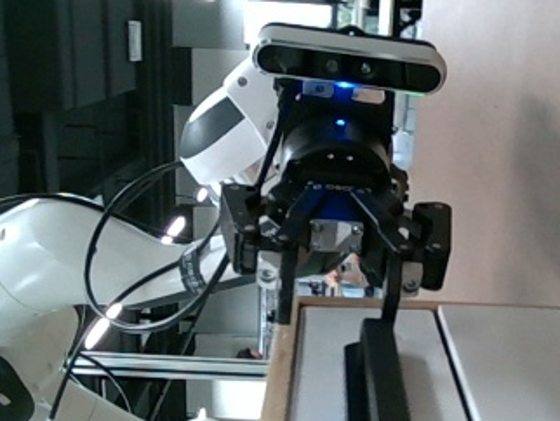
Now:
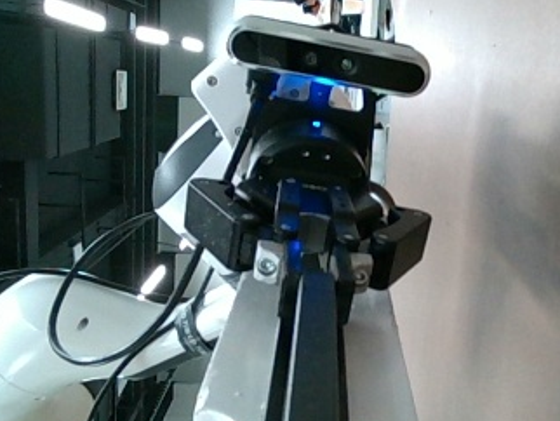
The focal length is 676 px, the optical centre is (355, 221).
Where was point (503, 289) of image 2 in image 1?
out of view
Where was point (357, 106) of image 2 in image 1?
moved
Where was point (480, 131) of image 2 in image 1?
out of view
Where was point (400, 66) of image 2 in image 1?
moved
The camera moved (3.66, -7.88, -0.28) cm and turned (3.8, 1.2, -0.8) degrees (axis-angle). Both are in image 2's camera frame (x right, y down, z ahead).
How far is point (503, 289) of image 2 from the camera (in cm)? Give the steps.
Same point in image 1: out of view, so can't triangulate
Estimated depth ≈ 52.7 cm
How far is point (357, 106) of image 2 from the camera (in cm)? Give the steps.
Same point in image 1: it moved, so can't triangulate
Estimated depth ≈ 35.2 cm
